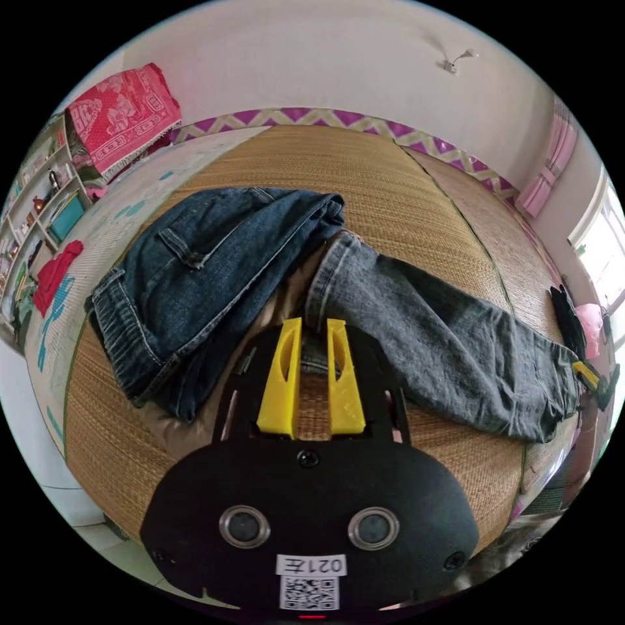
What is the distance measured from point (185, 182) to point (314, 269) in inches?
28.38

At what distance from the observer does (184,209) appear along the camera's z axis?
25.5 centimetres

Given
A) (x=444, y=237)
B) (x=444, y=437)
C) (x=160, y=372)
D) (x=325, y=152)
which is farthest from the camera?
(x=325, y=152)

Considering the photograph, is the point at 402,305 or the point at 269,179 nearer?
the point at 402,305

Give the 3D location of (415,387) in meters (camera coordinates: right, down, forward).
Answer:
(0.126, 0.088, 0.201)

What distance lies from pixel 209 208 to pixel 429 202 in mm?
649

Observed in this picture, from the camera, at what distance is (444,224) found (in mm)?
424

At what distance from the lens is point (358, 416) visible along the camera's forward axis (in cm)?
6.4

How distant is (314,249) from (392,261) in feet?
0.388

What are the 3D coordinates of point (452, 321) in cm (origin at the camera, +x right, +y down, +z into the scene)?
(22.2, 0.7, 24.8)

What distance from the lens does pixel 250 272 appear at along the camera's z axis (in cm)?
20.2

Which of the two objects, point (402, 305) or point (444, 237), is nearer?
point (402, 305)

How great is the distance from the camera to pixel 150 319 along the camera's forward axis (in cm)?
14.6

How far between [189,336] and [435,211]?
0.688 m

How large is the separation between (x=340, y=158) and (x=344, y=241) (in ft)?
2.144

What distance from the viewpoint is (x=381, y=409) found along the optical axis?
66 millimetres

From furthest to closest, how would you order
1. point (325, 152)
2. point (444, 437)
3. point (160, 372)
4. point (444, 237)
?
point (325, 152) > point (444, 237) > point (444, 437) > point (160, 372)

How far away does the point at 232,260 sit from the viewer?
0.659ft

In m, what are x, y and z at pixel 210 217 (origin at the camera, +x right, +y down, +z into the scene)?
(-0.166, -0.160, 0.243)

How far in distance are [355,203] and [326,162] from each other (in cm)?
34.1

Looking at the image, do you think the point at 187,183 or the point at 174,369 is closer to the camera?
the point at 174,369

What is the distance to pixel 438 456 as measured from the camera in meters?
0.177

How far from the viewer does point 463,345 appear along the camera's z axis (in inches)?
9.31
